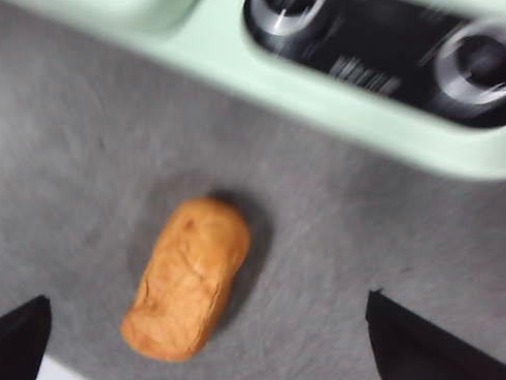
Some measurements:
Input: The distance from the gripper fingertips to the orange-brown oblong potato is what?
a: 11.7 cm b: 6.7 cm
Output: a: 11.7 cm
